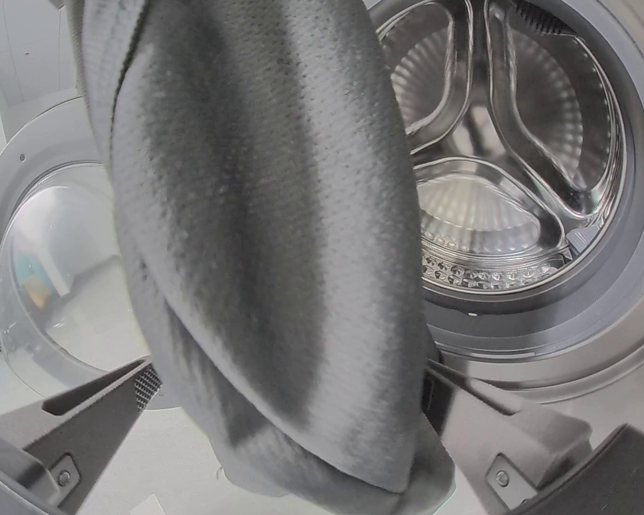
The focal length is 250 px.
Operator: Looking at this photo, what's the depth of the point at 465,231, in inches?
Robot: 17.3 inches
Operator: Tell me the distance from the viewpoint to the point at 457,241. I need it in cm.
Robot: 44.9 centimetres
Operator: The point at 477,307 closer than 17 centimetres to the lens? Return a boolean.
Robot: false
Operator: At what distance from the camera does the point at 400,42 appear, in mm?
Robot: 338 millimetres
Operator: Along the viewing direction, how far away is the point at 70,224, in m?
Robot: 0.193 metres
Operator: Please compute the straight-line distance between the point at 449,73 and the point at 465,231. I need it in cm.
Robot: 27.7 centimetres
